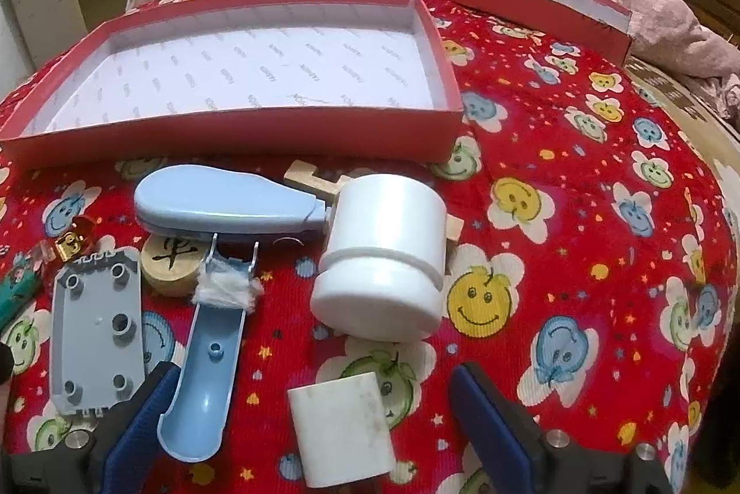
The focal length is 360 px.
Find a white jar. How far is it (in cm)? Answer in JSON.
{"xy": [382, 260], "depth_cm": 9.7}
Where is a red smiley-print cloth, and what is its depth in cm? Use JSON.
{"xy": [591, 283], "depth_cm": 12.0}
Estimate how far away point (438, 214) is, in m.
0.107
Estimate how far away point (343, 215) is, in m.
0.108
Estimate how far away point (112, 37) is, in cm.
24.4
